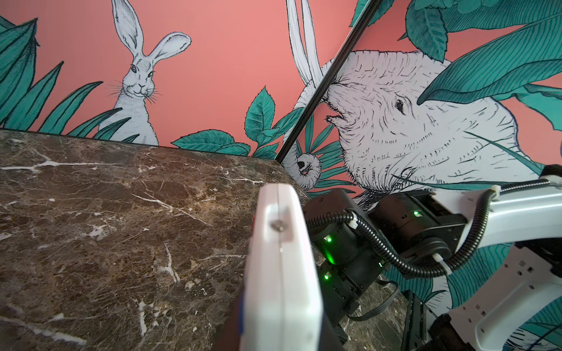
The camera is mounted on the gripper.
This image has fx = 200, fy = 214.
Camera distance of point <164, 331>? In cm, please. -> 25.9 centimeters
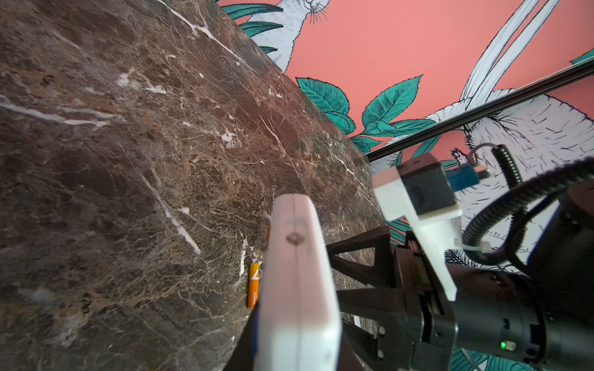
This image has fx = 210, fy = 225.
Camera distance of point <431, 116>? In cm, please. -> 76.8 centimeters
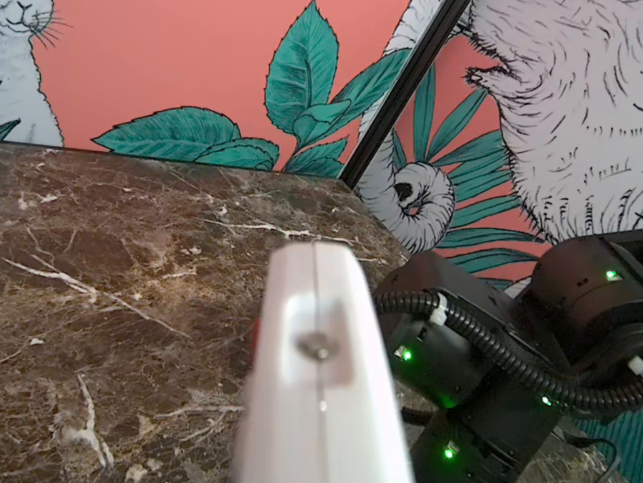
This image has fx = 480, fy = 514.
Camera distance of point <241, 270>? In cm, please. -> 57.5 centimeters
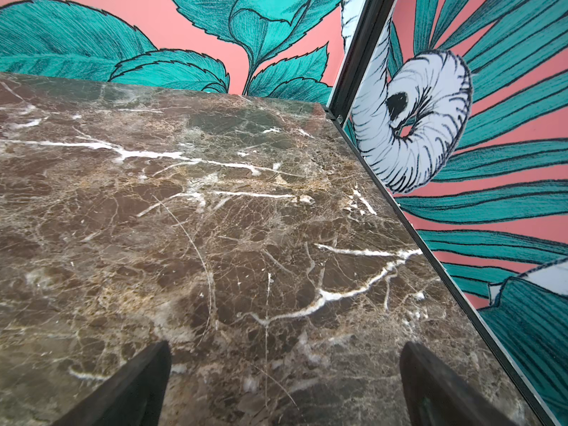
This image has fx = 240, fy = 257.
Camera distance of point <311, 250>? In cm, please. -> 21.8 centimeters
